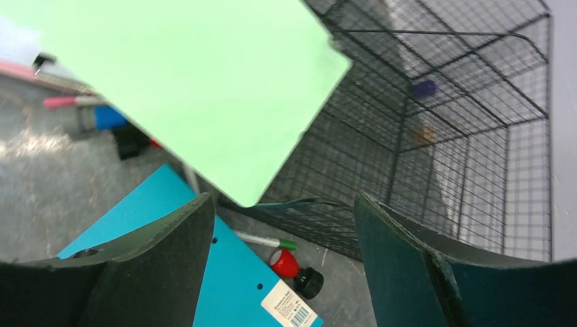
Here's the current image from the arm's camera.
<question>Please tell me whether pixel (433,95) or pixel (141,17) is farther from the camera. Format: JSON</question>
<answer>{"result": "pixel (433,95)"}</answer>
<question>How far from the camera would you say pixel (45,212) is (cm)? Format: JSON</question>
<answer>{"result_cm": 32.1}</answer>
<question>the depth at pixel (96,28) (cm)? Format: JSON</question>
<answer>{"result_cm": 22.5}</answer>
